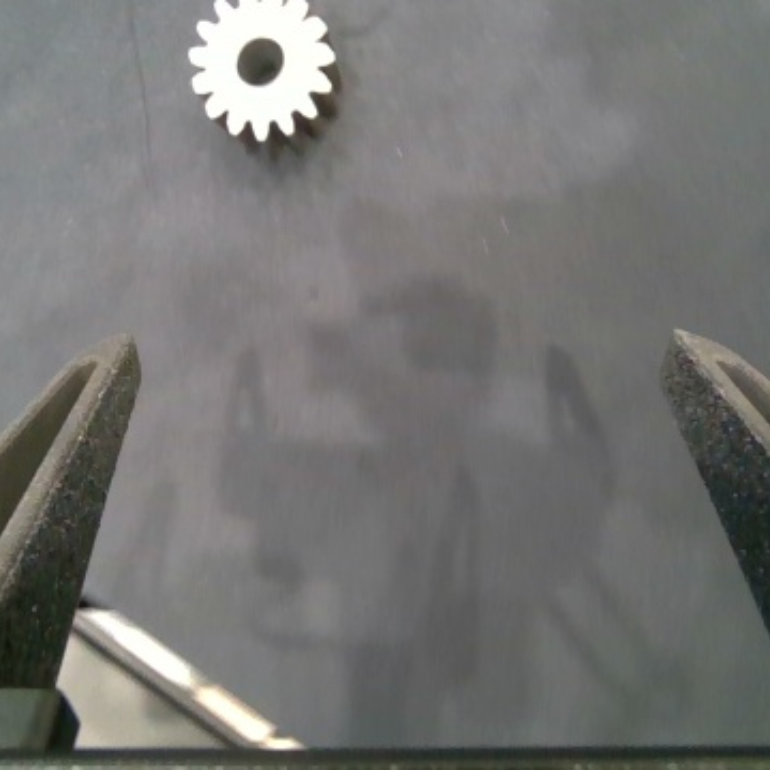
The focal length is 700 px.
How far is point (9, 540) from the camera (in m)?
0.080
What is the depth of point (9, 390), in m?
0.246
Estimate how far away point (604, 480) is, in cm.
22.6
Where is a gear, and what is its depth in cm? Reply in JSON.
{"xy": [264, 60], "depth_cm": 21.1}
